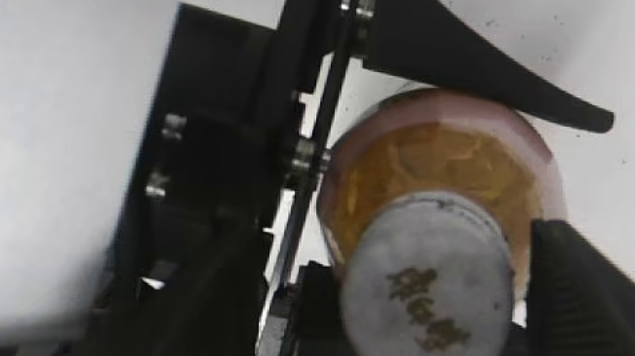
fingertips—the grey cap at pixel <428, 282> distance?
0.9 cm
